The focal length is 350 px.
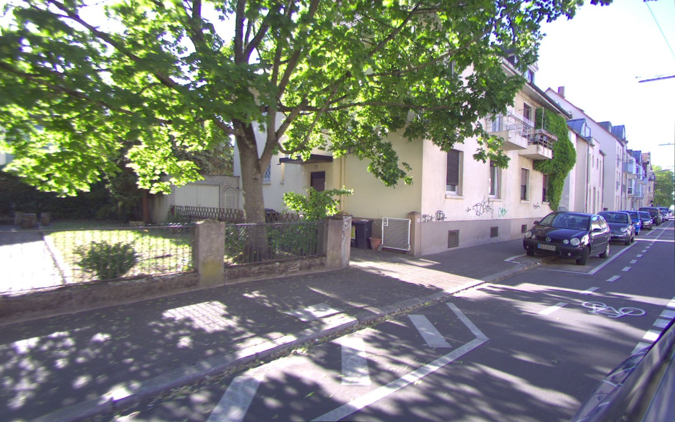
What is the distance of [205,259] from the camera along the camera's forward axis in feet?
18.6

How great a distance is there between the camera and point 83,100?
4266 millimetres

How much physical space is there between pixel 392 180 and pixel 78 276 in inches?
332

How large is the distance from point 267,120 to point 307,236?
3.22 meters

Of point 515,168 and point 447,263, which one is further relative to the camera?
point 515,168

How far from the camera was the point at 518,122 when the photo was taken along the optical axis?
52.0 ft

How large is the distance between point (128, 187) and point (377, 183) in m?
11.2

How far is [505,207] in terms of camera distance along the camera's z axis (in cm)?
1506

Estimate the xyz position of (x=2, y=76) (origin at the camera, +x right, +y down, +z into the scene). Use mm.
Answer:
(-3513, -1334, 3711)

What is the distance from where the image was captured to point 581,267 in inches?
370

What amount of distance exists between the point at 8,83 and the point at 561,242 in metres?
11.9

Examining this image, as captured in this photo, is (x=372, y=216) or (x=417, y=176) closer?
(x=417, y=176)

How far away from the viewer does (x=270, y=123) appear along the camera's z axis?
5.34 m

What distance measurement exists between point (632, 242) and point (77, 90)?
20.7 m

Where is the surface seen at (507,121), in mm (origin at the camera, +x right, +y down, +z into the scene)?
(7521, -3527, 15050)

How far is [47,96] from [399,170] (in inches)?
295

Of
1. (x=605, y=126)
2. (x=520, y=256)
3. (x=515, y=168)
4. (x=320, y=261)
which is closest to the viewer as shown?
(x=320, y=261)

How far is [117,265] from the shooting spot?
206 inches

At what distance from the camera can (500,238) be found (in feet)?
48.2

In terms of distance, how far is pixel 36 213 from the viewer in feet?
61.7

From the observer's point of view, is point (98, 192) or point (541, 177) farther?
point (541, 177)

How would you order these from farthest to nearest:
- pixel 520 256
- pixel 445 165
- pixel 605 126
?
pixel 605 126 → pixel 445 165 → pixel 520 256

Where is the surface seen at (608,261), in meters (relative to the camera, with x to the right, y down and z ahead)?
(8.16, 1.57, 10.36)
